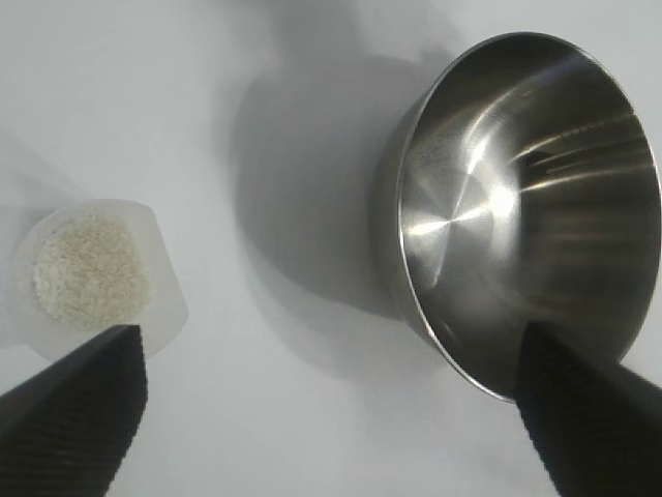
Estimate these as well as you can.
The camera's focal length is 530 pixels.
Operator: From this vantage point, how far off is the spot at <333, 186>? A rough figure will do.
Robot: Close to 35 cm.
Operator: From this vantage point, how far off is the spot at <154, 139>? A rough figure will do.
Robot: Close to 30 cm.
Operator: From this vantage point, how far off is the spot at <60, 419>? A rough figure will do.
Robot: Close to 9 cm.
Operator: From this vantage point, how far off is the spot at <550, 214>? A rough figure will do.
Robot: Close to 36 cm.
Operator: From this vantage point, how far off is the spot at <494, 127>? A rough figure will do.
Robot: Close to 35 cm.
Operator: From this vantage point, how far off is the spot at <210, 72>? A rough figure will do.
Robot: Close to 32 cm.
